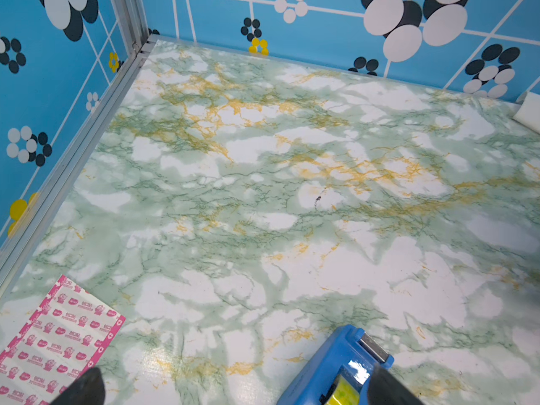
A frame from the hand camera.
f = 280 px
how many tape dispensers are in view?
just one
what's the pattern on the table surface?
It has a marble-look pattern in white and pale green with yellow-orange veins.
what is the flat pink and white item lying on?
the marble-look surface
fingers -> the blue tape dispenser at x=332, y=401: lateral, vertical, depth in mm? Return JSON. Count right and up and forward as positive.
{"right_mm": 81, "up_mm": -130, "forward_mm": 77}
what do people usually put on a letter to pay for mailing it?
a postage stamp
